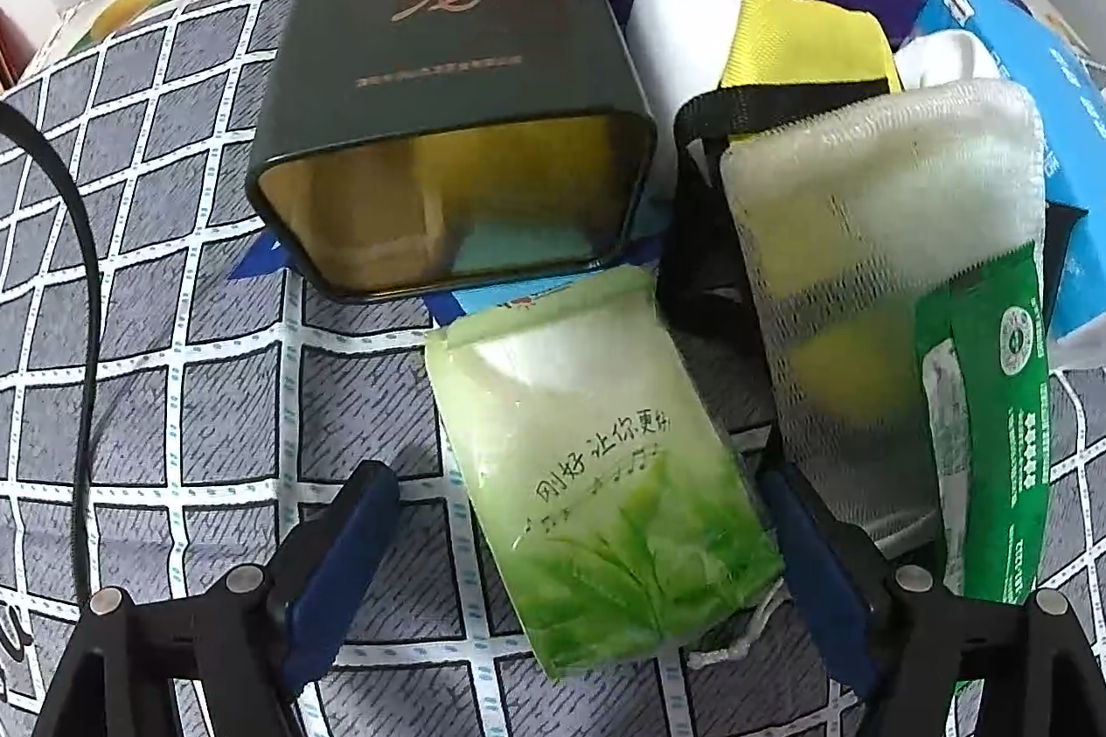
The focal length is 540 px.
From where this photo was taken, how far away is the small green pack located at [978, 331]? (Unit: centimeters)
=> 9.4 cm.
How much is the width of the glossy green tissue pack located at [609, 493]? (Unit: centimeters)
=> 4.9 cm.
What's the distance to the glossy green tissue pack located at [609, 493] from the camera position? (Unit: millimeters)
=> 95 mm.
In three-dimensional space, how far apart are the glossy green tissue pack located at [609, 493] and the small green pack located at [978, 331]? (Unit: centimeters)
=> 8.8 cm.
